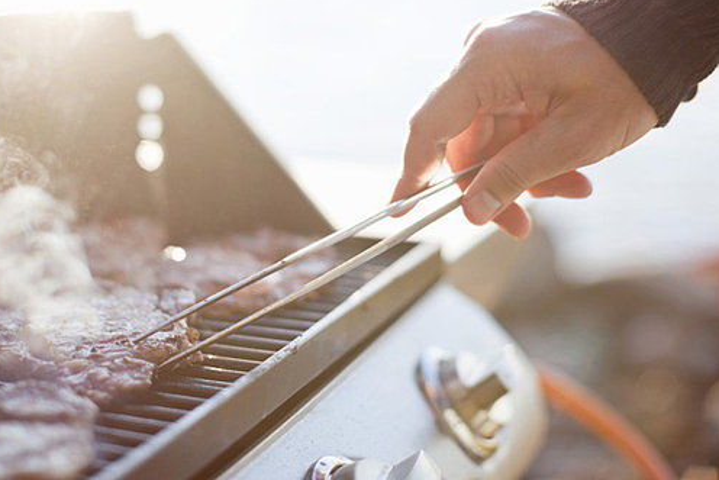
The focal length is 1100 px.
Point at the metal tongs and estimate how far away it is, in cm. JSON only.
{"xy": [318, 248], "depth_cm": 62.0}
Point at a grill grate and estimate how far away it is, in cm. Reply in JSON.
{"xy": [219, 367], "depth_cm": 63.8}
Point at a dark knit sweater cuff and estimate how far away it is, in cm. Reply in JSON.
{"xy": [651, 31], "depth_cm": 70.8}
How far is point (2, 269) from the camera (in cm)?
75.2
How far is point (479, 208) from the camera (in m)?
0.709
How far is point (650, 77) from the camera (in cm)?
70.1
